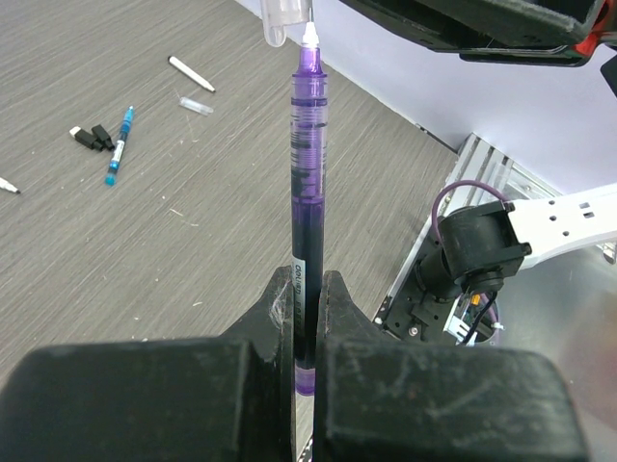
Operator: If I drew a straight line from point [472, 148] to point [77, 112], how long would it be? I need it in cm. Answer in JSON.
Robot: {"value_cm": 60.3}
Operator: What's the as-the-crow-flies distance from point [358, 363] to point [525, 82]? I need it in cm. Answer in JSON.
Robot: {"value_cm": 66.3}
Operator: At what distance from the camera does point [150, 107] appear? I need it in cm. Answer in JSON.
Robot: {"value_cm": 50.0}
Operator: I want to know how far point [280, 73] is from the camera. I need it in cm. Answer in JSON.
Robot: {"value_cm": 59.8}
